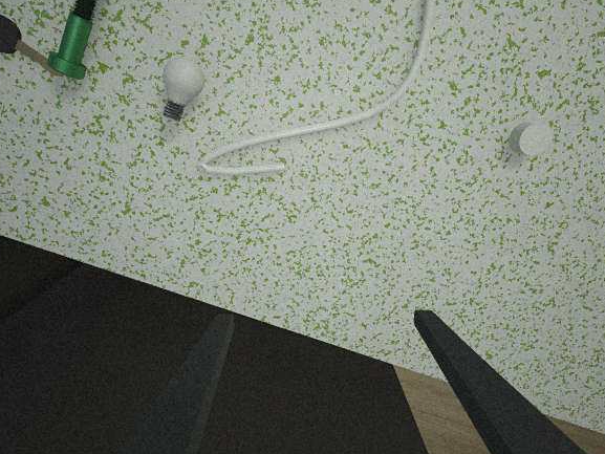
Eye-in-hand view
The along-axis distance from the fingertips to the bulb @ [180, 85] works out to 0.096 metres.
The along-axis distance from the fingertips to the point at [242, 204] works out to 0.123 metres.
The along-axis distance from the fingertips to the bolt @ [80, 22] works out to 0.103 metres.
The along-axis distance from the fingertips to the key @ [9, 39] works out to 0.114 metres.
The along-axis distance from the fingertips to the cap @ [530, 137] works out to 0.112 metres.
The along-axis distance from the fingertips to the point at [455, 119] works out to 0.122 metres.
